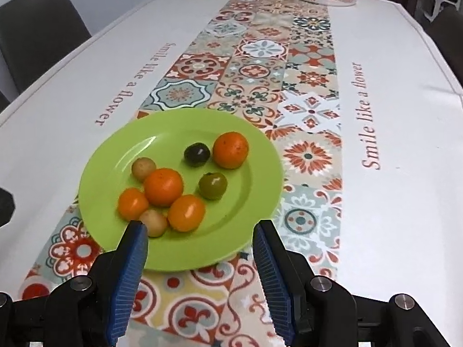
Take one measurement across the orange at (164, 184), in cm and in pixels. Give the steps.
Actual span ≈ 4.0 cm
Edges: (148, 200), (177, 172)
Apparent span = sqrt((177 - 148)^2 + (200 - 172)^2) = 40 px
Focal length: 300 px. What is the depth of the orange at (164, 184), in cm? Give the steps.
Depth = focal length * actual span / apparent span = 300 * 4.0 / 40 = 30.0 cm
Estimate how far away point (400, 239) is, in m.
0.24
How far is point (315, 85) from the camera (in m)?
0.44
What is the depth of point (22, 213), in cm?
31.1
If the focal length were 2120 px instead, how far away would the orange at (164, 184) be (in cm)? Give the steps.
Depth = focal length * actual span / apparent span = 2120 * 4.0 / 40 = 212.0 cm
